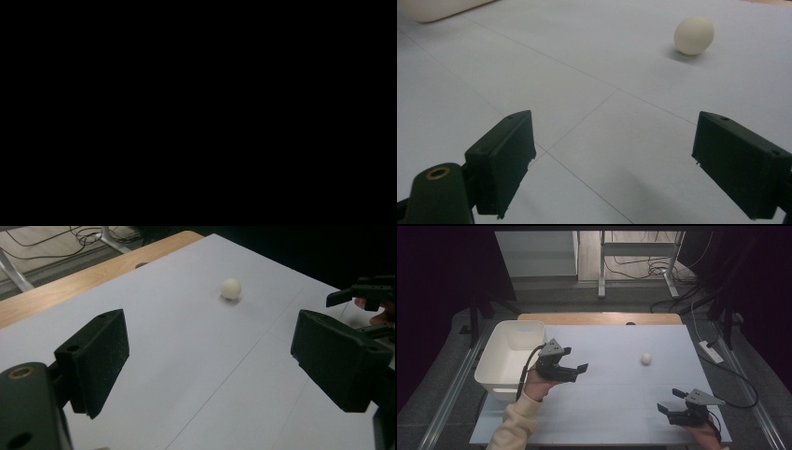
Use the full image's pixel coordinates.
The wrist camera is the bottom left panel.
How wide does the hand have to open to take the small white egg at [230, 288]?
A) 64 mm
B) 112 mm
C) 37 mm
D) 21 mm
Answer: C) 37 mm
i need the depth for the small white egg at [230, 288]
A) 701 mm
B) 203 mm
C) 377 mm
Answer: C) 377 mm
